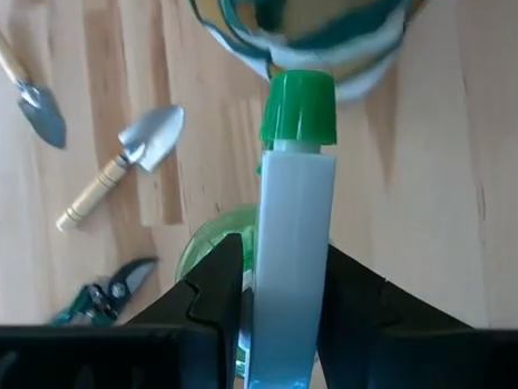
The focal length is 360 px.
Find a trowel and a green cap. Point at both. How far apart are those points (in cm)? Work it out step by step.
Trowel: pixel (148, 139), depth ~ 36.1 cm
Green cap: pixel (299, 115), depth ~ 7.5 cm
Offset across the image ~ 10.7 cm
Depth offset = 36.1 - 7.5 = 28.6 cm
Distance = sqrt(offset across the image**2 + depth offset**2) = sqrt(10.7**2 + 28.6**2) = 30.5 cm
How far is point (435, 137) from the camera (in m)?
0.312
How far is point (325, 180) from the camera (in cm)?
7.7
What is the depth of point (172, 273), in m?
0.361
